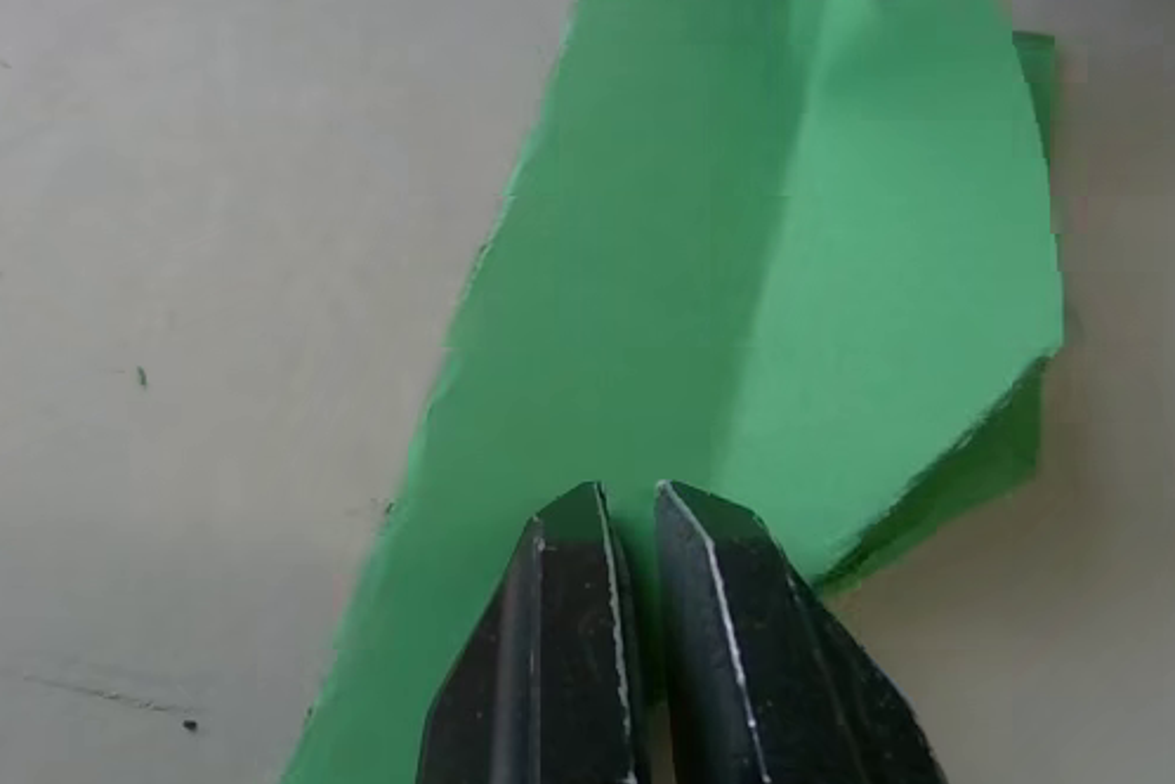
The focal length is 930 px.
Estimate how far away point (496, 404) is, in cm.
10.7
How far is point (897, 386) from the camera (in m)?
0.11
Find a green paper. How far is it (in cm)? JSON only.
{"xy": [765, 284], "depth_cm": 12.0}
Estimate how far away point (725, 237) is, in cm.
12.2
